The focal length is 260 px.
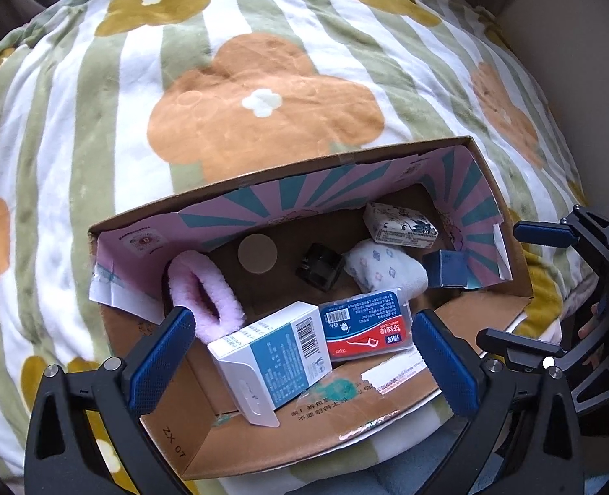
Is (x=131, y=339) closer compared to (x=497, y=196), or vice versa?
(x=131, y=339)

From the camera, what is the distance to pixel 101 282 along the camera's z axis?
0.127 m

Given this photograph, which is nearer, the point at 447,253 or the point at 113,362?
the point at 113,362

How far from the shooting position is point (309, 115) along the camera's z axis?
27.7 centimetres

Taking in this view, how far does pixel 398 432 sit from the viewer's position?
0.638ft

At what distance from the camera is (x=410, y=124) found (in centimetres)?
29.7

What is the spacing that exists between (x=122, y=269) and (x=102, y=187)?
0.140 metres

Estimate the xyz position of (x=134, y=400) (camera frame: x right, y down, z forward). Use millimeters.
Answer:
(-51, 47, 55)

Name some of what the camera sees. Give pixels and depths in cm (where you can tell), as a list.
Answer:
- small dark blue box (447,269): 24.5 cm
- patterned box (400,225): 22.8 cm
- blanket (261,97): 27.2 cm
- pink fluffy slipper (204,290): 20.4 cm
- beige wall (556,22)
- red label (369,334): 20.4 cm

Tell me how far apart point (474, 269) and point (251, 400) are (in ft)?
0.858

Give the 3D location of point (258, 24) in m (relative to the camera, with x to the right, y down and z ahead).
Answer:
(-0.075, -0.355, 0.294)

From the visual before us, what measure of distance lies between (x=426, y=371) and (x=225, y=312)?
0.529ft

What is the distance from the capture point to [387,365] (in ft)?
0.623

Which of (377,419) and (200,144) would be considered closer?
(377,419)

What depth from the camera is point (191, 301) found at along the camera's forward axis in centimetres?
18.9

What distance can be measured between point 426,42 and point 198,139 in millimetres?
505

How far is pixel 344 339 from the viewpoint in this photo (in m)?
0.210

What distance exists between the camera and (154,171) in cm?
23.5
